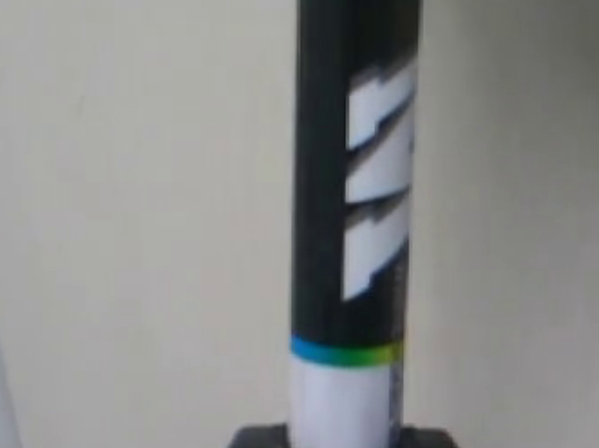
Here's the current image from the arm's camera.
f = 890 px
Q: Q: distance between pixel (19, 188) and pixel (380, 186), in centimetres? Roughly is fine. Number only.
A: 21
Q: How far from the camera would you say pixel (19, 188) is, in centimetres? Roughly is fine. Number only.
A: 28
Q: Roughly how far is pixel (380, 196) from pixel (212, 149) in the actual scene, in centimetres? Roughly is fine. Number only.
A: 12
Q: Pixel (380, 186) is how far from the camera, in centimetres? Roughly is fine. Number only.
A: 9
